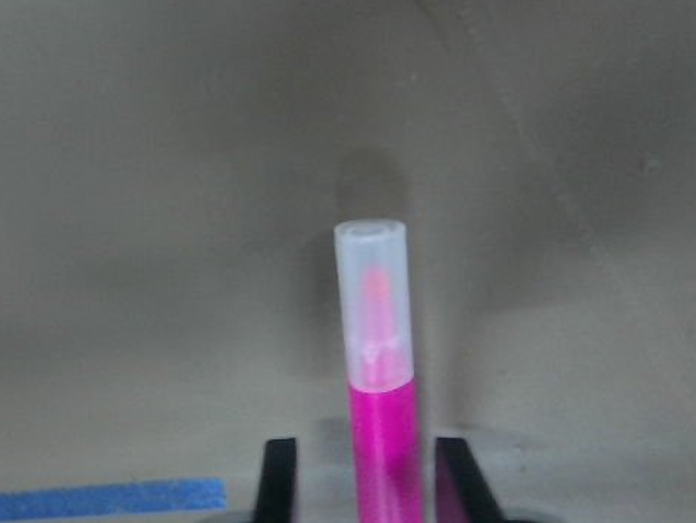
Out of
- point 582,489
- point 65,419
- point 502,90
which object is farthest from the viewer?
point 65,419

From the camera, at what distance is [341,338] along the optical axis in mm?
166

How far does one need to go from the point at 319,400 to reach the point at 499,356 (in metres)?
0.046

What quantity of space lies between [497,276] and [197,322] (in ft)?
0.244

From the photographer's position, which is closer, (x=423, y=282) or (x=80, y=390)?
(x=423, y=282)

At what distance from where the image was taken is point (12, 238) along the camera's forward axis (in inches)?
6.81

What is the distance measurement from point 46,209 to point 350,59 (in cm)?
8.6

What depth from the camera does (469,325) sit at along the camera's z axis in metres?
0.160

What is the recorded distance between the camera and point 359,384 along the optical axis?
0.159 metres

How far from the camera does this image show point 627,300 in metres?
0.152

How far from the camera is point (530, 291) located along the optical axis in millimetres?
155

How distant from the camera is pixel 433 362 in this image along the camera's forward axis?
0.164 meters

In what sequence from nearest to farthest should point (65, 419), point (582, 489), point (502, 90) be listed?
point (502, 90), point (582, 489), point (65, 419)

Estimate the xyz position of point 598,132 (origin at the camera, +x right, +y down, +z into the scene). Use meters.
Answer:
(0.051, -0.026, 0.141)

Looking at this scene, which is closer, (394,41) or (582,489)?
(394,41)

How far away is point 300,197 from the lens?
0.157m

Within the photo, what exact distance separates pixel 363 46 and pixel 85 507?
152 mm

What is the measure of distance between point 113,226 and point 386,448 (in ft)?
0.280

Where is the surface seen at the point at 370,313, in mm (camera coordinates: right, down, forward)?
(5, 12, 154)

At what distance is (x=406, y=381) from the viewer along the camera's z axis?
159 mm

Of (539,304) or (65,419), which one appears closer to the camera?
(539,304)

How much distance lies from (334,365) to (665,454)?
3.10 inches

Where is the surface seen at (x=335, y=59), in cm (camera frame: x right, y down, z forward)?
(-0.3, -4.4, 14.5)
